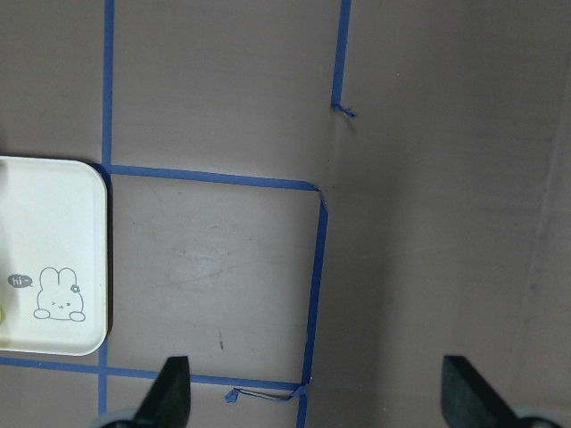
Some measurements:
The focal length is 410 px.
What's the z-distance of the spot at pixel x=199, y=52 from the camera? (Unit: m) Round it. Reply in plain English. The depth of the spot at pixel x=199, y=52 is 0.43 meters.
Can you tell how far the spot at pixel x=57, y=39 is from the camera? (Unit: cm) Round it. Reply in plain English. From the viewpoint of this photo, the spot at pixel x=57, y=39 is 42 centimeters away.
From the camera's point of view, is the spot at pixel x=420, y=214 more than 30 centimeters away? Yes
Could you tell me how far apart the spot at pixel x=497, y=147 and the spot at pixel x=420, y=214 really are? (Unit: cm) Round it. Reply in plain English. The distance separating the spot at pixel x=497, y=147 and the spot at pixel x=420, y=214 is roughly 11 centimeters.
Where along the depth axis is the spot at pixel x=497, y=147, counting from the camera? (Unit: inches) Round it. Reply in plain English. The spot at pixel x=497, y=147 appears at a camera distance of 17 inches.
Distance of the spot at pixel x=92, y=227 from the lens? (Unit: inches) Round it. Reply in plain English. The camera sees the spot at pixel x=92, y=227 at a depth of 18 inches.
